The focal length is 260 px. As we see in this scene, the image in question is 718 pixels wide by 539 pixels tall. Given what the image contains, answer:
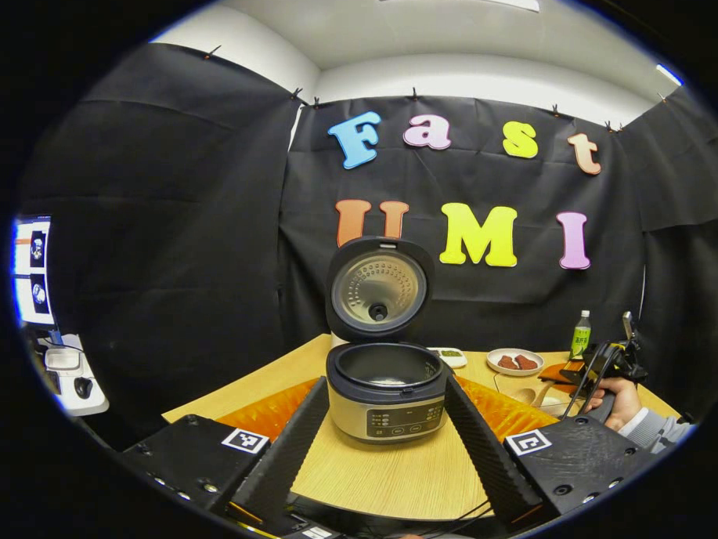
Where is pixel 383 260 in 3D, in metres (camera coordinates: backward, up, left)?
(-0.459, 0.019, -0.044)

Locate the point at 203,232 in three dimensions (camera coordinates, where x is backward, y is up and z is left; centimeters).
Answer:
(-76.5, 15.0, 56.4)

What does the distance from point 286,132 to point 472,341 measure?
1.353 meters

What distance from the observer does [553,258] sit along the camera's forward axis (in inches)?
30.88

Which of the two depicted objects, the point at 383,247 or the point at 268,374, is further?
the point at 268,374

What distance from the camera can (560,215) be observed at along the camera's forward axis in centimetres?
76.5

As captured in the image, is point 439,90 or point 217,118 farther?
point 439,90

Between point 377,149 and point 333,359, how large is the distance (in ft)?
3.204

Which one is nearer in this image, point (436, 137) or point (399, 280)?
point (399, 280)

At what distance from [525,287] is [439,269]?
36.8 centimetres

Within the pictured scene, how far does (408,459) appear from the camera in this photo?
271mm

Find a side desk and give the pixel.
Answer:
[73,376]

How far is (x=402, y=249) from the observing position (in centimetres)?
44.5

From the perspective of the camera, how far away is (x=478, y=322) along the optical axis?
0.887 meters

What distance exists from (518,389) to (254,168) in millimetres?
1245

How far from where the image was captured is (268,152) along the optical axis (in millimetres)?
942

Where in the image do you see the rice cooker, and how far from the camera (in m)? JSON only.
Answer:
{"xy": [387, 396], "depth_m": 0.306}

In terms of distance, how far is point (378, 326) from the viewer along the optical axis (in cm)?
49.6

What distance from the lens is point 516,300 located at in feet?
2.764
